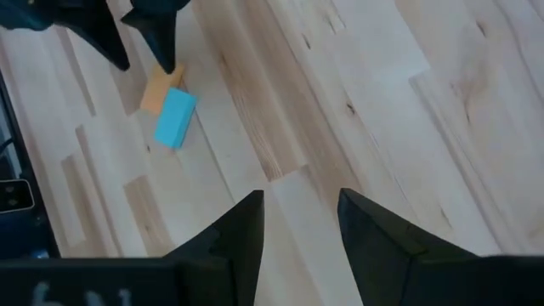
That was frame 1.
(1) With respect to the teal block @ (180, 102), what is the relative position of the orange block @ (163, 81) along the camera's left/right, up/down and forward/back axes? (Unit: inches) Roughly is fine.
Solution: 1 inch left, 1 inch up, 0 inches forward.
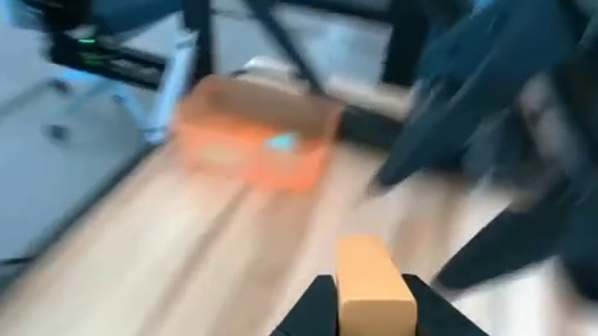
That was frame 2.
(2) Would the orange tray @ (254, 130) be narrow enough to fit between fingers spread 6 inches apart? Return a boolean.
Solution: False
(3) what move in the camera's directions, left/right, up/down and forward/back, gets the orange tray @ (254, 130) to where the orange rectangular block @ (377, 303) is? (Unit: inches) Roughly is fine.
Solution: 4 inches right, 6 inches down, 20 inches back.
